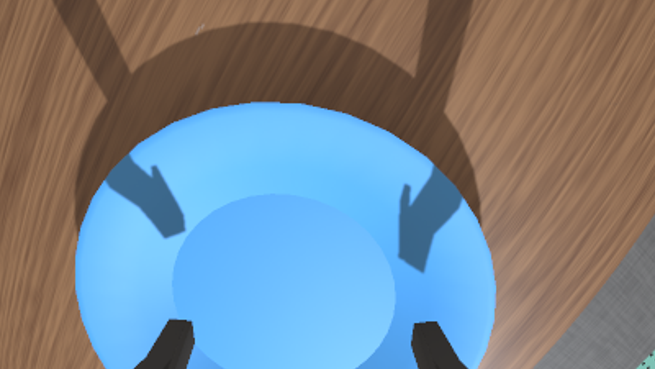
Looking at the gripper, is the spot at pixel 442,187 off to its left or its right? Right
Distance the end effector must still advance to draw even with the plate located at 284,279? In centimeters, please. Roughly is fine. About 3 cm
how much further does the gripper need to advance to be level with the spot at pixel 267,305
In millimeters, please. About 28 mm
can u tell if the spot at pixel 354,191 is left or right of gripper Right
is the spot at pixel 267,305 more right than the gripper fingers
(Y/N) N
